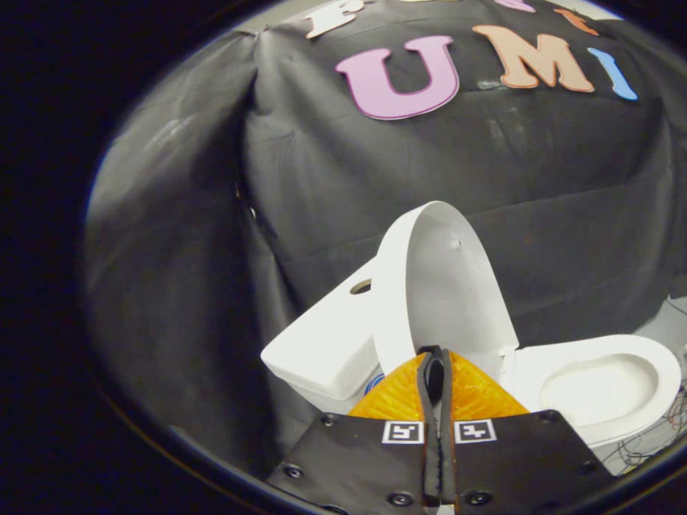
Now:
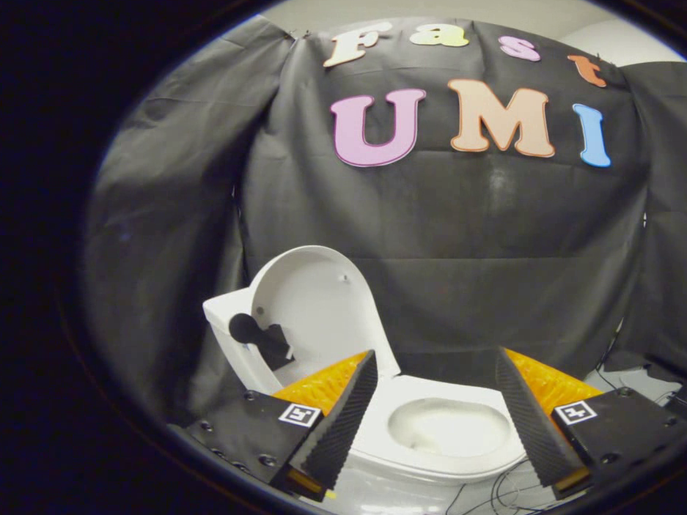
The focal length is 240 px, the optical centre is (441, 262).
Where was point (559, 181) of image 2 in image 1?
[605, 113]
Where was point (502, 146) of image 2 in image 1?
[549, 82]
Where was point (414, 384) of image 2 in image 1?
[543, 353]
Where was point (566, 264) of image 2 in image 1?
[629, 195]
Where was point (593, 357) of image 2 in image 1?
[665, 285]
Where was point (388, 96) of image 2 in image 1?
[407, 45]
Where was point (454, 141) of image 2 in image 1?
[504, 79]
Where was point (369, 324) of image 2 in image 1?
[489, 293]
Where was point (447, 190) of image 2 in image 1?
[509, 129]
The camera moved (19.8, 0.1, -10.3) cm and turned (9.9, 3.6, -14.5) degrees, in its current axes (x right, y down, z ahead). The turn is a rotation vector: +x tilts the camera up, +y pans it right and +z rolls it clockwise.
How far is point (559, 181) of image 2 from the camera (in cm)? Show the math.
In image 1: (605, 113)
Lens distortion: too large to triangulate
Depth by eye ≈ 67.4 cm
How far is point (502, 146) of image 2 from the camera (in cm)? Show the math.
In image 1: (549, 82)
Lens distortion: too large to triangulate
Depth by eye ≈ 61.5 cm
